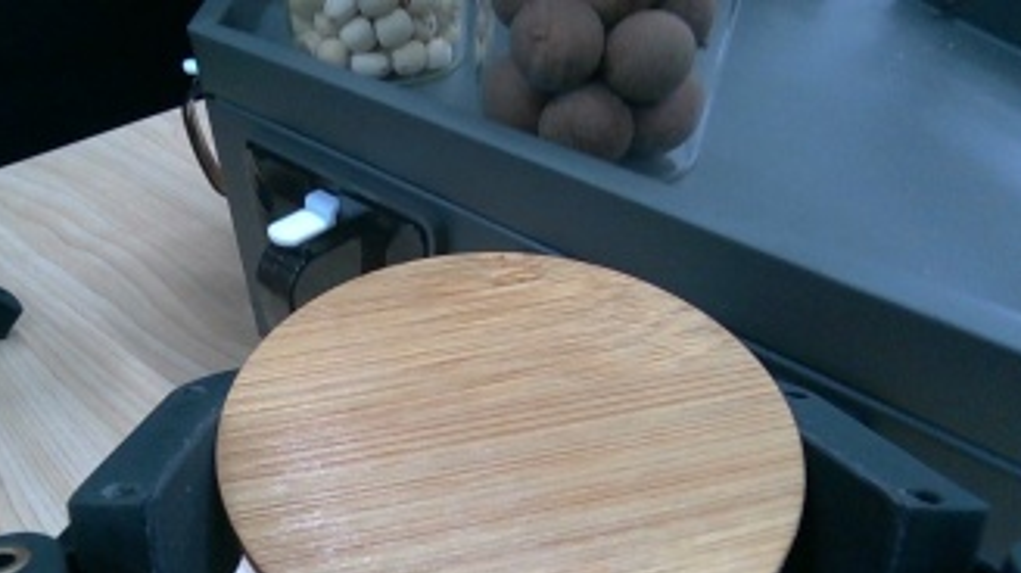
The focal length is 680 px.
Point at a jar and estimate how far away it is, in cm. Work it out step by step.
Location: (393, 38)
Edge pixels: (294, 40), (465, 40)
Apparent size = 465 - 294 = 171 px
Physical size ≈ 5.2 cm
Depth = focal length * physical size / apparent size = 680 * 5.2 / 171 = 20.7 cm
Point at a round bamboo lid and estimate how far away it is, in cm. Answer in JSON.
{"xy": [512, 465], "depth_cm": 5.8}
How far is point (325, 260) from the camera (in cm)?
17.9
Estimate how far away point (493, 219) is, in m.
0.148
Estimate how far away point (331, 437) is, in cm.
6.1
